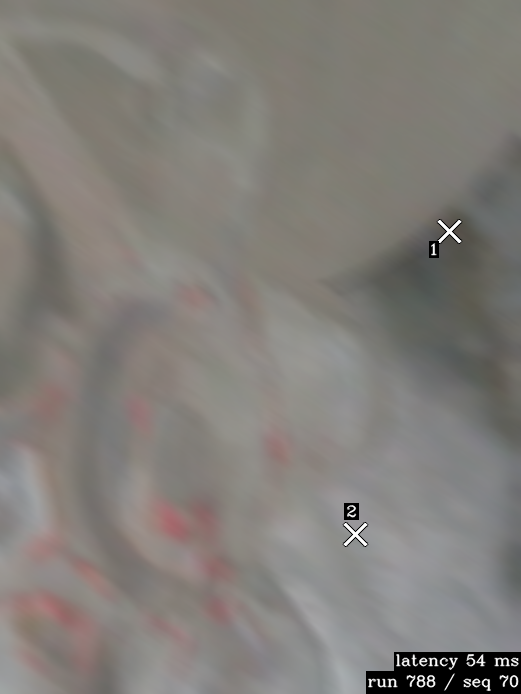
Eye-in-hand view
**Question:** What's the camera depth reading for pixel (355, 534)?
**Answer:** 0.258 m

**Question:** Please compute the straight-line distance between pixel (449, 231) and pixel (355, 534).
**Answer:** 0.105 m

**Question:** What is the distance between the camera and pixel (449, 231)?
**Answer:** 0.288 m

